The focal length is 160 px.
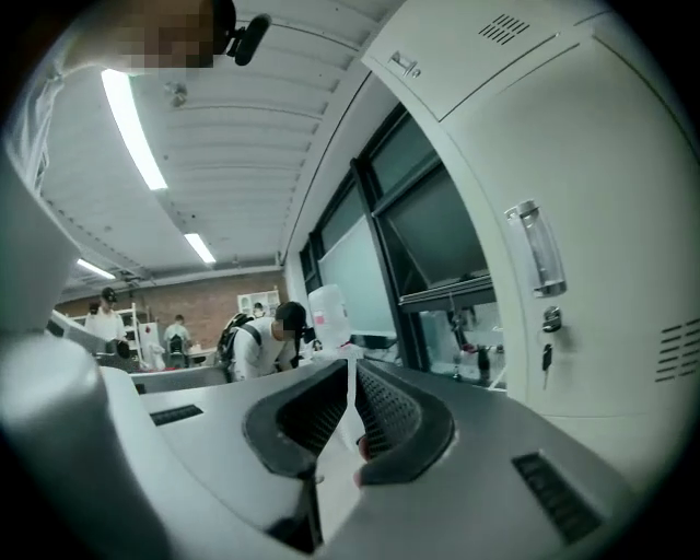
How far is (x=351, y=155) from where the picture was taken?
1.45 meters

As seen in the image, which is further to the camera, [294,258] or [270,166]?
[294,258]

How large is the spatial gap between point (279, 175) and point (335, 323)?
75.43 inches

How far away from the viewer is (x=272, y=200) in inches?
87.19

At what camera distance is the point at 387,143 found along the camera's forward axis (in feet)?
4.19

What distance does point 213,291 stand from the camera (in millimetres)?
3392

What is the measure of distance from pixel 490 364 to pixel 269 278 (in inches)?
178.79

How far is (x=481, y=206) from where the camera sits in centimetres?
16.9

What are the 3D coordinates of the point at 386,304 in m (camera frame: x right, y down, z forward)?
(0.331, 0.234, 1.511)

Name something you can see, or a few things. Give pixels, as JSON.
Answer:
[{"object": "closed locker door", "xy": [591, 219]}, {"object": "handle", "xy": [528, 247]}, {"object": "key", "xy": [547, 357]}]

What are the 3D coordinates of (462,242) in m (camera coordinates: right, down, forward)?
(0.731, -0.246, 0.961)

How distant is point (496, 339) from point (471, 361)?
0.28 meters

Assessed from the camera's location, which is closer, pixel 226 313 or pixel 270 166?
pixel 270 166

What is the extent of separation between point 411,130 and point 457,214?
83.9cm

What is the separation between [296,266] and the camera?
3.60 m

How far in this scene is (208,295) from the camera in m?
3.31

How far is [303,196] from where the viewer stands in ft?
6.76

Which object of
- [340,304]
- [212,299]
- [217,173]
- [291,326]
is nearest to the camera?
[291,326]
